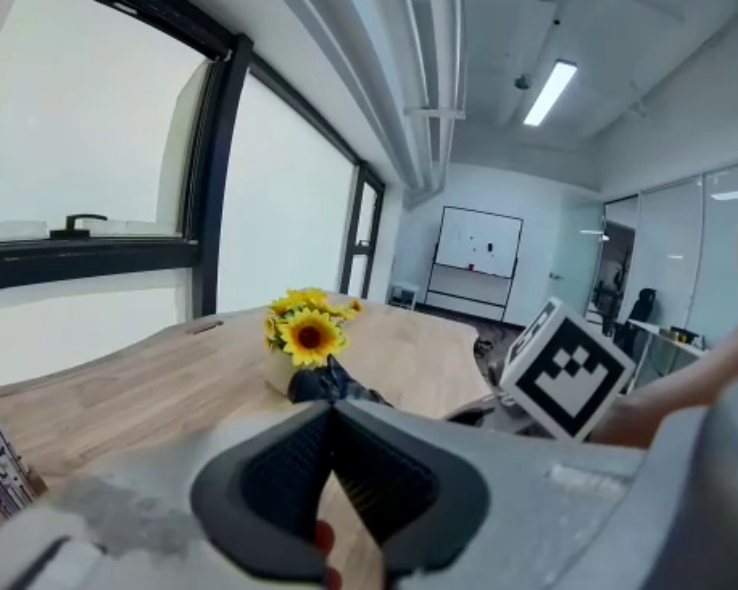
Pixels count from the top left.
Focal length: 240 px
Give me the depth of the umbrella located at (x=337, y=384). -> The depth is 8.3 inches.
How far back from the lens is the surface at (x=165, y=171)? -> Close to 23.0 inches.
camera distance: the surface at (x=287, y=378) less than the surface at (x=545, y=250)? Yes or no? -> Yes.
How much distance separates the camera from the surface at (x=405, y=429)? -> Approximately 3.2 inches.
What's the range from the camera to the surface at (x=115, y=329)? -> 20.8 inches or so.
I wonder if the surface at (x=252, y=439) is further away from the camera than the surface at (x=537, y=199). Yes or no? -> No.
Length of the straight line joining the umbrella located at (x=337, y=384) and the surface at (x=252, y=439)? -> It's about 6.0 inches.
